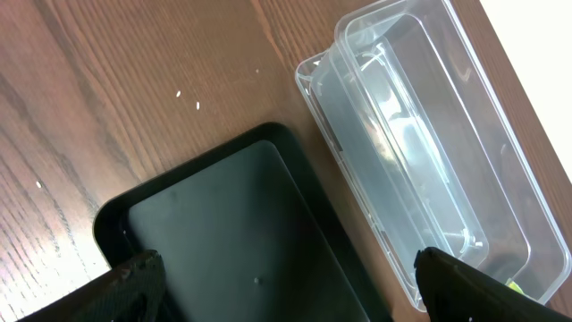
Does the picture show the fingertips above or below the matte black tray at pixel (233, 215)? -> below
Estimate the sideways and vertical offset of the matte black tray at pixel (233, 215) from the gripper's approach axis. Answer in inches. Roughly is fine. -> left: 2 / down: 4
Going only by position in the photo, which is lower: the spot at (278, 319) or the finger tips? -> the spot at (278, 319)
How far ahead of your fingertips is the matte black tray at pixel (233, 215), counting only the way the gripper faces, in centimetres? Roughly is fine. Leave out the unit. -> 17
